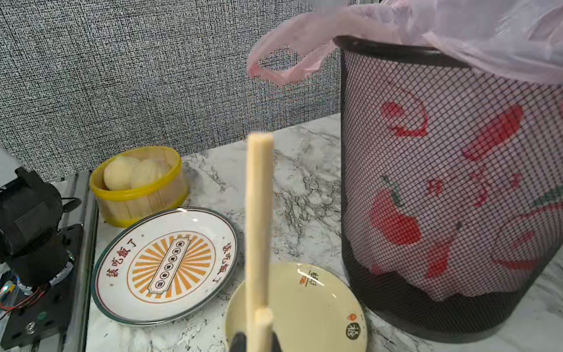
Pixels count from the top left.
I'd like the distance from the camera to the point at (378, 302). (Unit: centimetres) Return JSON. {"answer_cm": 33.5}
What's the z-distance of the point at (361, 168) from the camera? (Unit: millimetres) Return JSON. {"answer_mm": 282}
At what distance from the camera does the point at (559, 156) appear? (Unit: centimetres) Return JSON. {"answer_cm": 20.8}
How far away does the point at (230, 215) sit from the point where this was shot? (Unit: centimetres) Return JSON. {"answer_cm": 50.4}
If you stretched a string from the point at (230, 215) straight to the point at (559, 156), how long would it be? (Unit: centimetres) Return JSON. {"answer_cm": 40.8}
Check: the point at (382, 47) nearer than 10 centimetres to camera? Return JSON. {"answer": false}
